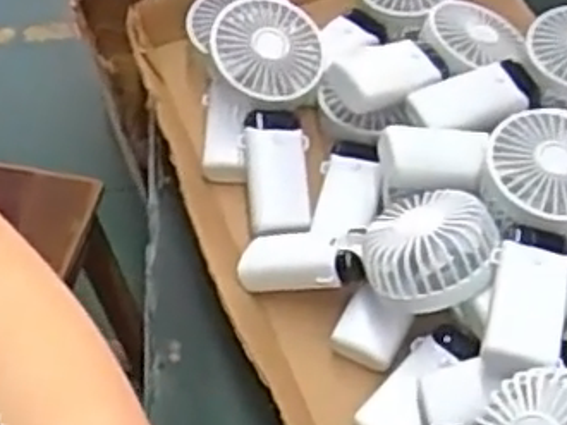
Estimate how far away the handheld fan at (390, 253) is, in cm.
65.0
